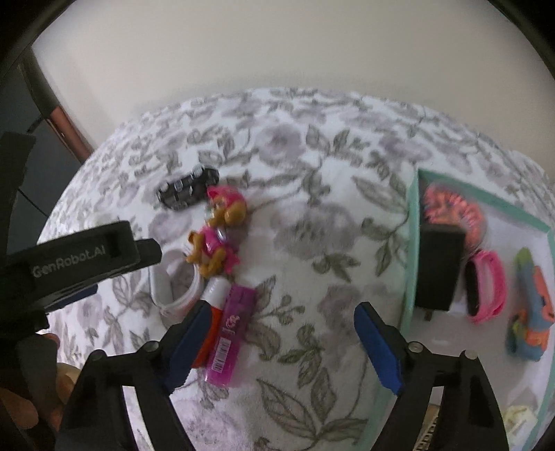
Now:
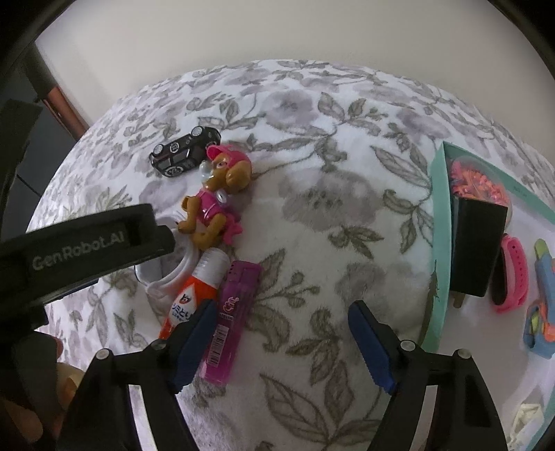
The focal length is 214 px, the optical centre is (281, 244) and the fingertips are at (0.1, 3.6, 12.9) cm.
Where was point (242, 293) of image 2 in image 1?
[240, 312]
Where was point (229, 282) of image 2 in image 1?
[229, 303]
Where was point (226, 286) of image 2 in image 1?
[227, 306]
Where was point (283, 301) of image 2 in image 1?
[274, 319]
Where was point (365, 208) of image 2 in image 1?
[345, 237]
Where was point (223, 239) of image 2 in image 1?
[224, 269]
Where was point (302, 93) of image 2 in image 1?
[292, 127]
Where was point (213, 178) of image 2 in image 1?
[214, 218]
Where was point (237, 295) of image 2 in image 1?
[237, 314]
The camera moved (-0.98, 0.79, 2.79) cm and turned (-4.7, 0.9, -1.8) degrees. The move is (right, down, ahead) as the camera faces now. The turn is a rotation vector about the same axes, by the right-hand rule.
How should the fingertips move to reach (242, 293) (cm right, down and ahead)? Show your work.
In image 1: (240, 312)
Lens distortion: small
Without the rotation = (240, 312) rotated by (4.7, -0.9, 1.8) degrees = (236, 292)
Shift in x = 236 - 242 = -6 px, too small to triangulate
Estimated depth ≈ 12.2 cm
Right of the camera = (x - centre x) * depth / focal length = (242 - 281) * 12.2 / 214 = -2.2 cm
Down from the camera = (y - centre y) * depth / focal length = (293 - 244) * 12.2 / 214 = 2.8 cm
Offset = (right, down, depth) - fingertips = (-2.2, 2.8, 12.2) - (0.1, 3.6, 12.9) = (-2.3, -0.8, -0.7) cm
Would the fingertips close on that exact spot? maybe
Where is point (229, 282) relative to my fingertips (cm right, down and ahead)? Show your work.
In image 1: (229, 303)
Lens distortion: small
Without the rotation = (229, 303) rotated by (4.7, -0.9, 1.8) degrees = (225, 283)
Shift in x = 225 - 229 = -4 px, too small to triangulate
Estimated depth ≈ 12.5 cm
Right of the camera ≈ -3.2 cm
Down from the camera ≈ 2.3 cm
Offset = (right, down, depth) - fingertips = (-3.2, 2.3, 12.5) - (0.1, 3.6, 12.9) = (-3.3, -1.3, -0.4) cm
Would the fingertips close on that exact spot? maybe
